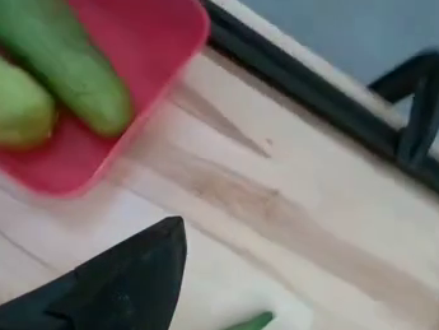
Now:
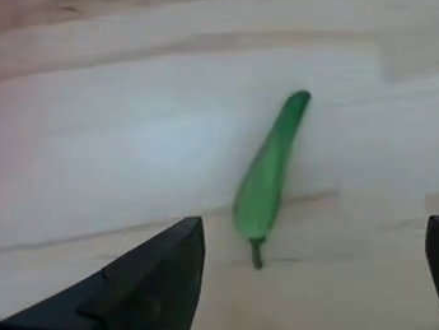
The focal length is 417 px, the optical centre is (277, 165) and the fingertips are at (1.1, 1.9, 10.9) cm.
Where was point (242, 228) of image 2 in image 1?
out of view
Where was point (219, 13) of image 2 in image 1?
[262, 246]
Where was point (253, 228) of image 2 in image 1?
out of view
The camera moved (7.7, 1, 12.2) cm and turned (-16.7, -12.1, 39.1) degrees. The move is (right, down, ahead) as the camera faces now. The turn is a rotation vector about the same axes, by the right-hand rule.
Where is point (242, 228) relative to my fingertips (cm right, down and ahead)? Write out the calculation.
Same point in image 1: out of view, so can't triangulate
Depth ≈ 14.5 cm
Right of the camera = (x − centre x) × depth / focal length = (242 − 277) × 14.5 / 417 = -1.2 cm
Down from the camera = (y − centre y) × depth / focal length = (228 − 165) × 14.5 / 417 = 2.2 cm
From the fingertips = (right, down, depth) − fingertips = (-1.2, 2.2, 14.5) − (1.1, 1.9, 10.9) = (-2.3, 0.3, 3.6) cm
If I closed now, would that point be between the fingertips? no
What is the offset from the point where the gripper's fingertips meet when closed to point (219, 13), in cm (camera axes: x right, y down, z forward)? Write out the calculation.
Same point in image 1: (262, 246)
Lens distortion: small
With the camera's turn undone = (262, 246) rotated by (16.7, 12.1, -39.1) degrees = (359, 94)
Parallax in x = 359 − 219 = 140 px
Pixels from centre = 359 − 277 = 82 px
Depth = (focal length × move right − pixels from centre × move ahead) / parallax = (417 × 7.7 − 82 × 12.2) / 140 = (3210.9 − 1000.4) / 140 = 2210.5 / 140 = 15.8 cm
Right of the camera = (x − centre x) × depth / focal length = (219 − 277) × 15.8 / 417 = -2.2 cm
Down from the camera = (y − centre y) × depth / focal length = (13 − 165) × 15.8 / 417 = -5.8 cm
From the fingertips = (right, down, depth) − fingertips = (-2.2, -5.8, 15.8) − (1.1, 1.9, 10.9) = (-3.3, -7.7, 4.9) cm
If I closed now, would that point be between the fingertips? no
